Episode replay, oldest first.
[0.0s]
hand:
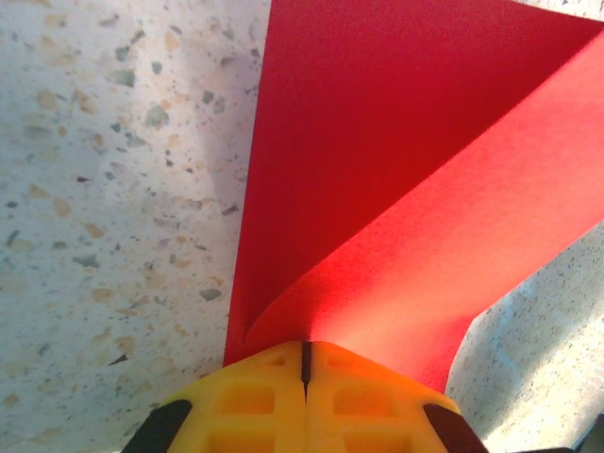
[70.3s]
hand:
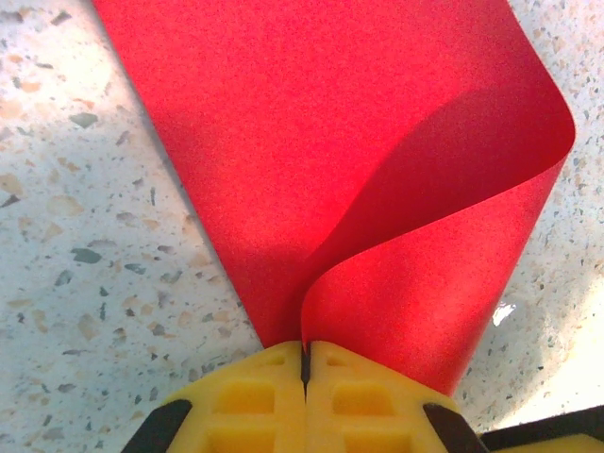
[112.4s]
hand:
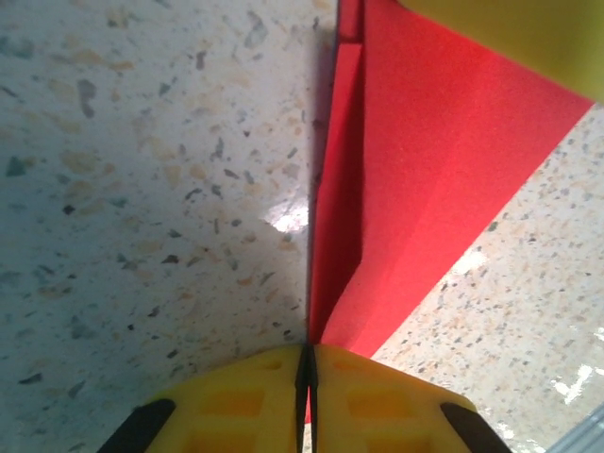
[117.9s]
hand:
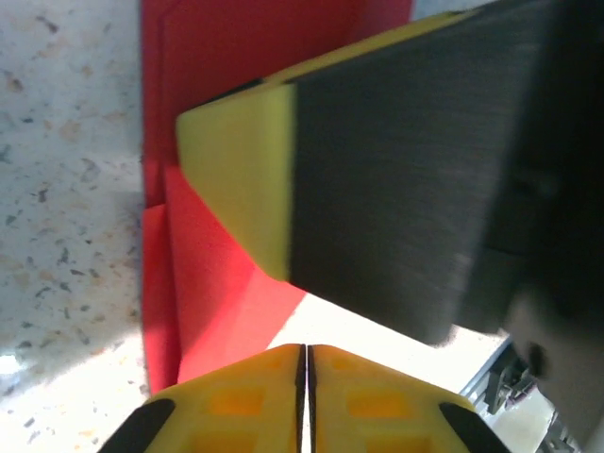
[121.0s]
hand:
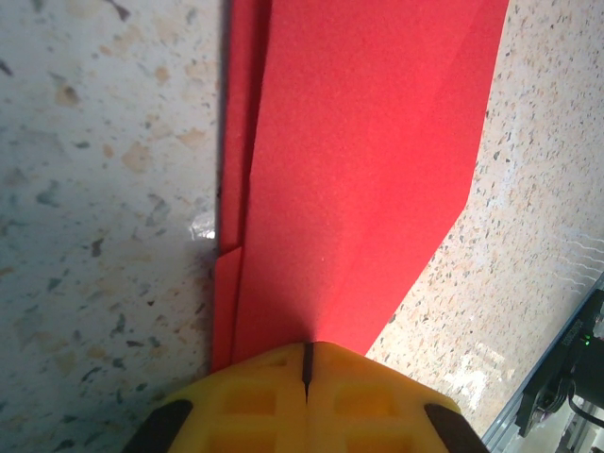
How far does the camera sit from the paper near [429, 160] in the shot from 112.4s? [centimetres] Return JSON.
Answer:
{"result_cm": 8.5}
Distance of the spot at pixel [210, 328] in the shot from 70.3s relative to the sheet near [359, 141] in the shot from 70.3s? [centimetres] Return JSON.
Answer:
{"result_cm": 5.7}
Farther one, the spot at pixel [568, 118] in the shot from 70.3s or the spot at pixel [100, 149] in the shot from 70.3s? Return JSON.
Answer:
{"result": "spot at pixel [568, 118] in the shot from 70.3s"}
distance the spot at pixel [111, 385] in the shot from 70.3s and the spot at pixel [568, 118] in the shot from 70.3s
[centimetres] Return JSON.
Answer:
{"result_cm": 14.8}
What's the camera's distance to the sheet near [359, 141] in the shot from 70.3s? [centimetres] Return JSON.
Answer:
{"result_cm": 9.1}
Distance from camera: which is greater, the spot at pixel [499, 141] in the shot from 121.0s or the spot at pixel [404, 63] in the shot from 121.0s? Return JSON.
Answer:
{"result": "spot at pixel [499, 141] in the shot from 121.0s"}
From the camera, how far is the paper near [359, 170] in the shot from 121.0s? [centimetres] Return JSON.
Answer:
{"result_cm": 8.3}
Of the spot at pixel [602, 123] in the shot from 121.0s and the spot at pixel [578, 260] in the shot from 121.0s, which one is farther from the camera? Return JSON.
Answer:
{"result": "spot at pixel [578, 260] in the shot from 121.0s"}
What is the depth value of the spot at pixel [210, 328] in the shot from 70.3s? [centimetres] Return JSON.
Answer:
{"result_cm": 8.5}
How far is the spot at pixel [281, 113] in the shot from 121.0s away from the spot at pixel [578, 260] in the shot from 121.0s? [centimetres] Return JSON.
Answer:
{"result_cm": 33.8}
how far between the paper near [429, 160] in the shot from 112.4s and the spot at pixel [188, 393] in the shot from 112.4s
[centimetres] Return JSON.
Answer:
{"result_cm": 7.0}
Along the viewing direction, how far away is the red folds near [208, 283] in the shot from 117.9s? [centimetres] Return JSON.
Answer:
{"result_cm": 10.6}
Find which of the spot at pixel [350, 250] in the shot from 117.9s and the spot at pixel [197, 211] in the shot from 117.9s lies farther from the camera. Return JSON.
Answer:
{"result": "spot at pixel [197, 211] in the shot from 117.9s"}
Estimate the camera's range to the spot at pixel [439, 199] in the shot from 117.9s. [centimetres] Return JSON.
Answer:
{"result_cm": 5.7}
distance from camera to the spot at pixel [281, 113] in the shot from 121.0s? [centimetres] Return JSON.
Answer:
{"result_cm": 6.6}
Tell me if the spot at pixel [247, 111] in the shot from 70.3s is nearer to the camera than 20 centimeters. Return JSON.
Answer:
{"result": true}
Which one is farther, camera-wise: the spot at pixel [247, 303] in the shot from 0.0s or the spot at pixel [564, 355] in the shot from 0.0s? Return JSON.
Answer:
{"result": "spot at pixel [564, 355] in the shot from 0.0s"}
